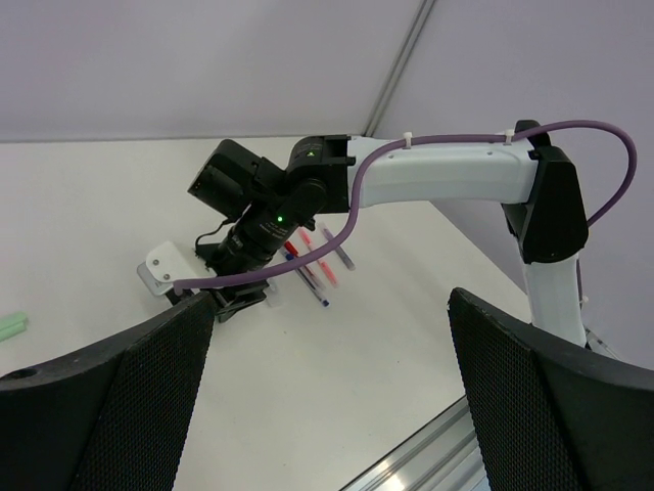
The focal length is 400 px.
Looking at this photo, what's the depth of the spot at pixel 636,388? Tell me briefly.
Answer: Depth: 5.8 cm.
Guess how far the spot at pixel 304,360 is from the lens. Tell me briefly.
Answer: Close to 55.8 cm.
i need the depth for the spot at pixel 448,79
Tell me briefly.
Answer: The depth is 99.4 cm.
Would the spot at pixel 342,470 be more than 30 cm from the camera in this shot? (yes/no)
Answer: Yes
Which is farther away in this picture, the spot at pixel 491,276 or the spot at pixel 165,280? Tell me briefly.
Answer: The spot at pixel 491,276, it's more distant.
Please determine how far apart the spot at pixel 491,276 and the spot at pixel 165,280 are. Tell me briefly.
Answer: Close to 70.3 cm.
